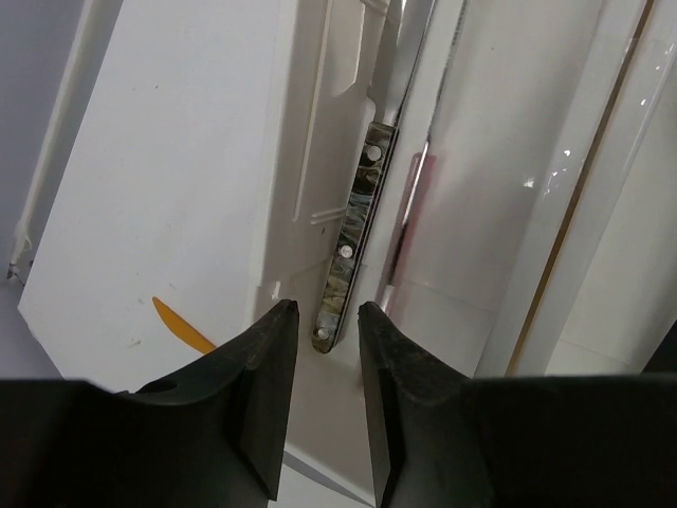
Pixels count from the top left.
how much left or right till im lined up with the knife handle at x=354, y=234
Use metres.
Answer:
0.012 m to the right
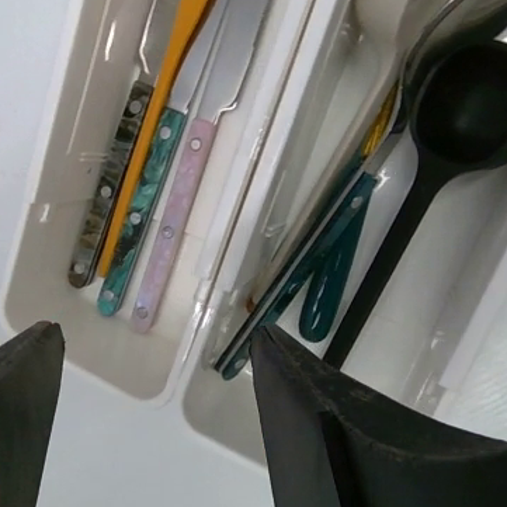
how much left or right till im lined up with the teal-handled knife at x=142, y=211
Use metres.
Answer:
0.010 m to the left
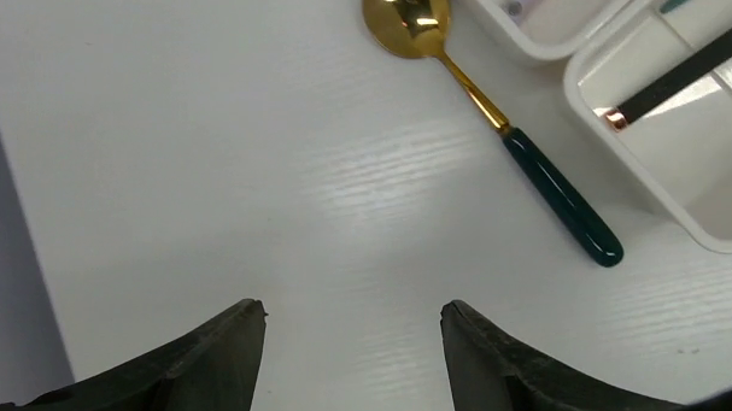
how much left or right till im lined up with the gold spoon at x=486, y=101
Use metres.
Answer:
0.066 m to the right
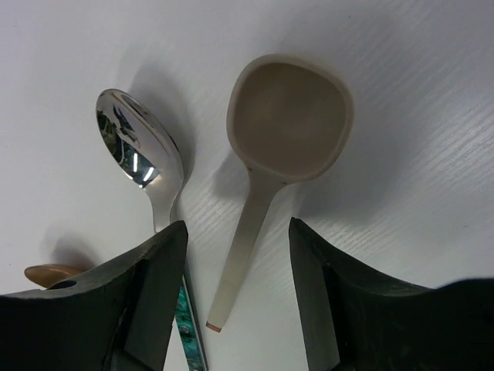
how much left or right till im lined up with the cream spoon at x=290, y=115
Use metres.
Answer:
0.022 m to the right
